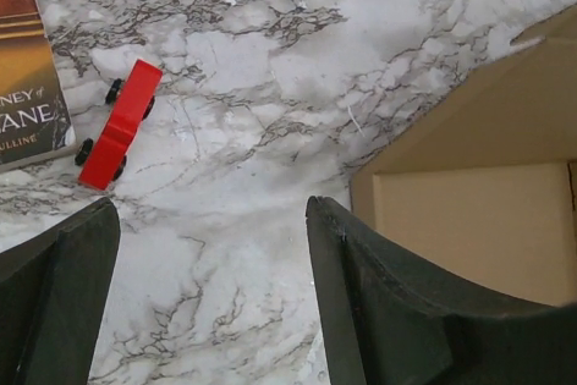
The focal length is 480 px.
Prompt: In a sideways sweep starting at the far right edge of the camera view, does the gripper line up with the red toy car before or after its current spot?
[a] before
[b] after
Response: b

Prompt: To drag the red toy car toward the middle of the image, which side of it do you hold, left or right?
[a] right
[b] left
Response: a

